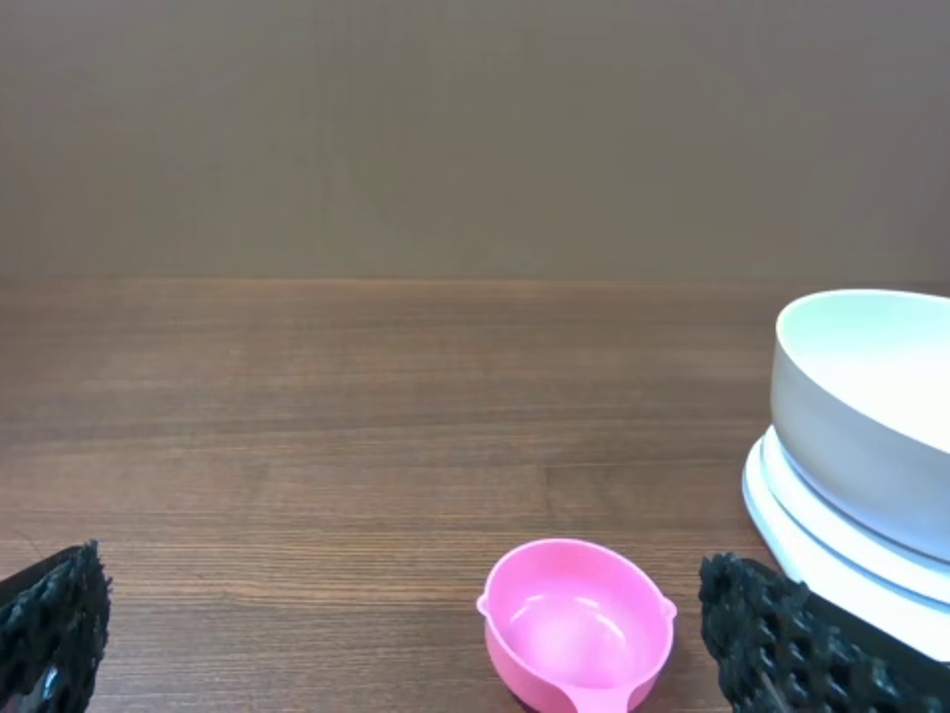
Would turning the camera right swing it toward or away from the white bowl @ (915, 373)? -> Toward.
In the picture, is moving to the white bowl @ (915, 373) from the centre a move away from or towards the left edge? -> Away from.
